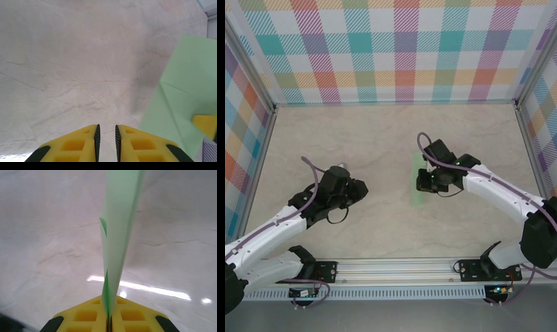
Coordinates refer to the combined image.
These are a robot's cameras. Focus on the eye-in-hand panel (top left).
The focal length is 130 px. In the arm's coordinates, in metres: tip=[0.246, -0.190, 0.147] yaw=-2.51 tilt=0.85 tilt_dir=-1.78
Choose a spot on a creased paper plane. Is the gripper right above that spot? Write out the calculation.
Creased paper plane: pixel (183, 98)
Going straight down, the gripper lands at: (49, 110)
Offset right in the image: about 0.187 m
Offset up in the image: about 0.014 m
Image right, in the arm's axes = (cos(yaw), sin(yaw)) = (cos(-2.51), sin(-2.51)) = (-0.807, -0.590)
Image up, in the arm's axes = (-sin(yaw), cos(yaw)) = (0.590, -0.807)
Move = offset right * image right + offset up * image up = 0.187 * (-0.807, -0.590) + 0.014 * (0.590, -0.807) = (-0.143, -0.122) m
Goal = tip + move = (0.246, -0.190) + (-0.143, -0.122) = (0.103, -0.312) m
Length of the move = sqrt((-0.143)^2 + (-0.122)^2) = 0.188 m
Lined up (within 0.02 m)? 0.188 >= 0.02, so no
